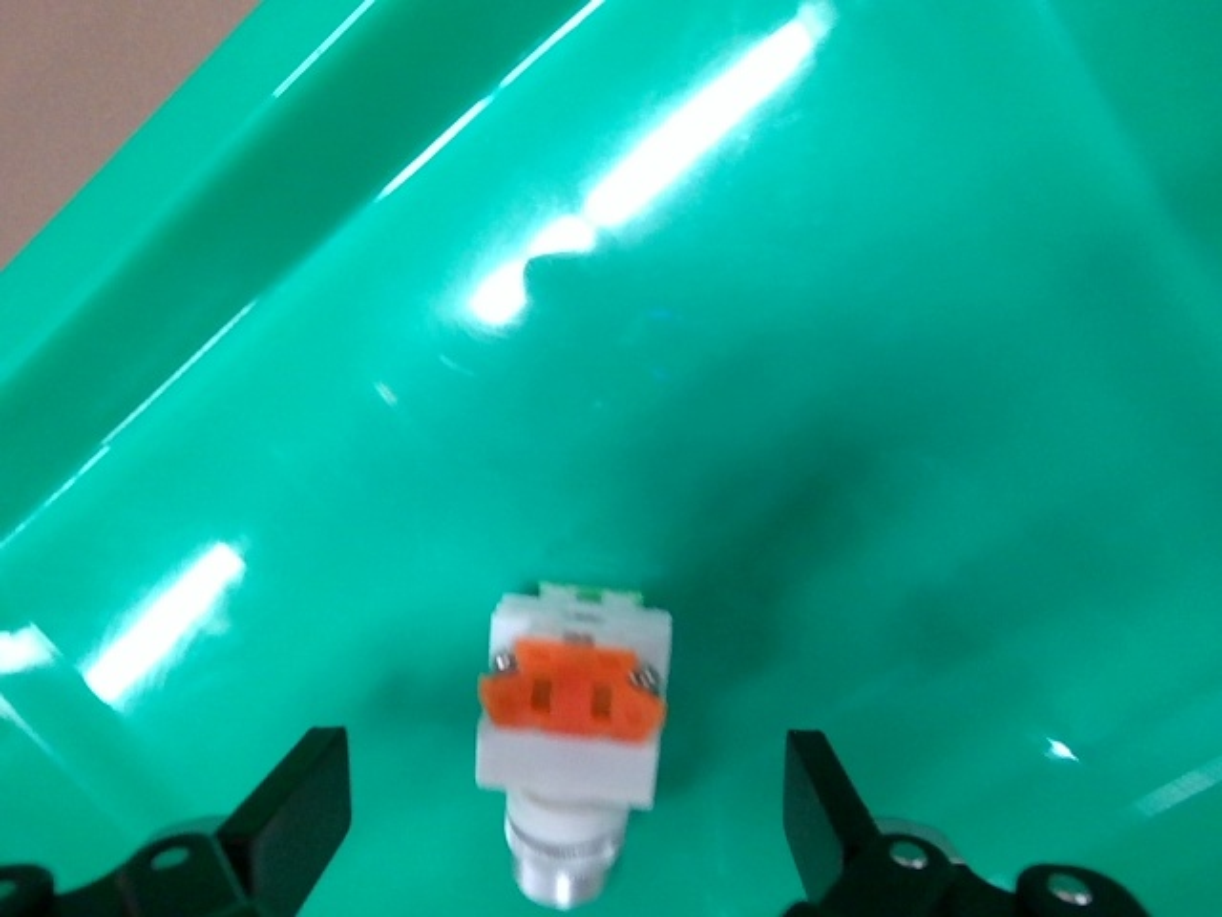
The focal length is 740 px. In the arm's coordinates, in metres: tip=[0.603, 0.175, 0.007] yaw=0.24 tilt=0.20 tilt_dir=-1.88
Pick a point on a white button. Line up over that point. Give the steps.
White button: pixel (569, 717)
Spot straight below the gripper: (570, 746)
Offset right in the picture ~ 0.004 m
Offset up in the picture ~ 0.020 m
Picture right, in the arm's axes = (cos(yaw), sin(yaw)) = (cos(0.24), sin(0.24)) = (0.971, 0.238)
Picture up, in the arm's axes = (-sin(yaw), cos(yaw)) = (-0.238, 0.971)
Move = offset right * picture right + offset up * picture up = 0.004 * (0.971, 0.238) + 0.020 * (-0.238, 0.971) = (-0.001, 0.020) m
Target = tip + move = (0.603, 0.175) + (-0.001, 0.020) = (0.602, 0.195) m
Distance to move = sqrt((-0.001)**2 + 0.020**2) = 0.02002 m
Lined up to begin with (within 0.02 m)? 0.02002 >= 0.02, so no
